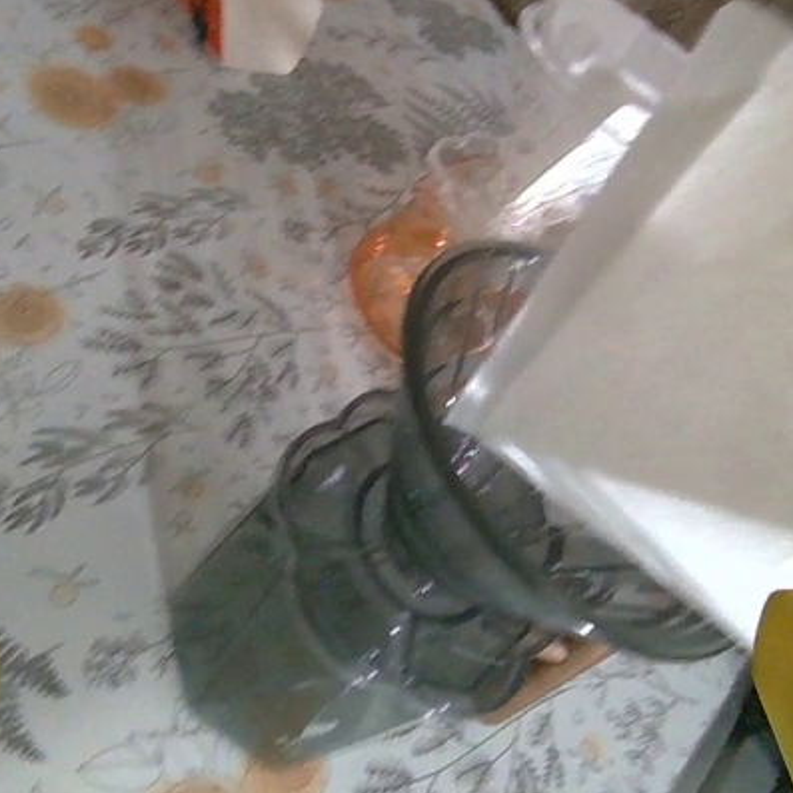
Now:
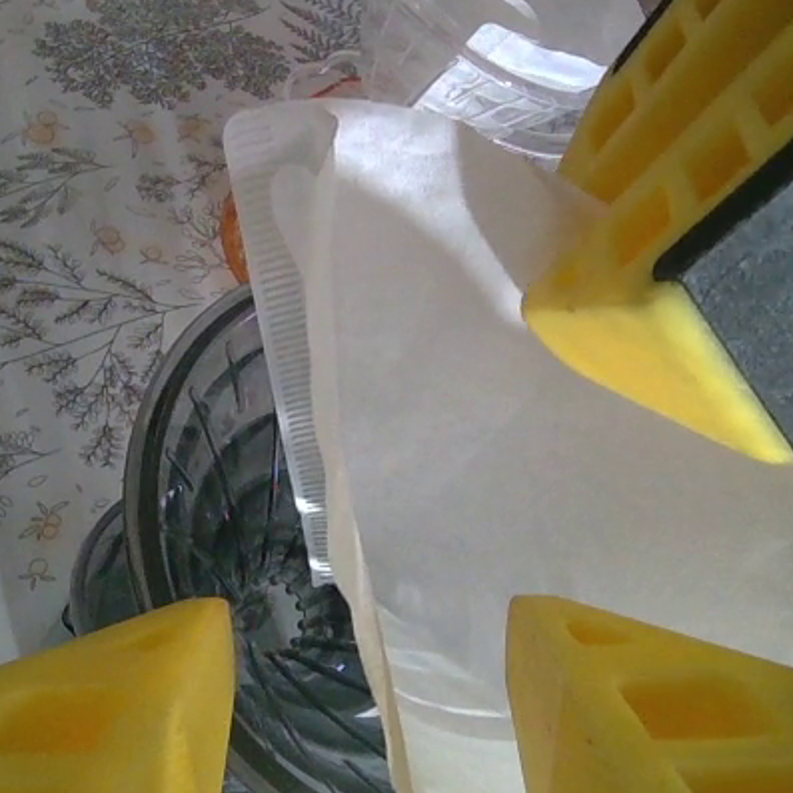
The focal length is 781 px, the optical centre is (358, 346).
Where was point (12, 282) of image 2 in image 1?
[178, 286]
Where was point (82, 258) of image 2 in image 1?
[234, 277]
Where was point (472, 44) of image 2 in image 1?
[609, 123]
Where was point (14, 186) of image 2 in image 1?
[185, 211]
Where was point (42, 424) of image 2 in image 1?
[194, 403]
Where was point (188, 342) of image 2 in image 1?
[436, 268]
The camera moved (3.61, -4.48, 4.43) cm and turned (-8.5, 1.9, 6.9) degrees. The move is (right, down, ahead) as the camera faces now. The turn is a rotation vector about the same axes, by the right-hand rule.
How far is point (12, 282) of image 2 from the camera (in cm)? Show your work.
Same point in image 1: (178, 286)
Lens distortion: small
With the camera's turn undone = (178, 286) rotated by (8.5, -1.9, -6.9) degrees = (133, 191)
Parallax in x = 133 - 12 = 121 px
Pixels from centre = 133 - 358 = -225 px
Depth = (focal length · move right - pixels from centre · move ahead) / parallax = (781 · 3.61 - (-225) · 4.43) / 121 = (2819.41 - (-996.75)) / 121 = 3816.16 / 121 = 31.5 cm
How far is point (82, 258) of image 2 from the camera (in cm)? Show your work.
Same point in image 1: (234, 277)
Lens distortion: small
With the camera's turn undone = (234, 277) rotated by (8.5, -1.9, -6.9) degrees = (189, 175)
Parallax in x = 189 - 82 = 107 px
Pixels from centre = 189 - 358 = -169 px
Depth = (focal length · move right - pixels from centre · move ahead) / parallax = (781 · 3.61 - (-169) · 4.43) / 107 = (2819.41 - (-748.67)) / 107 = 3568.08 / 107 = 33.3 cm
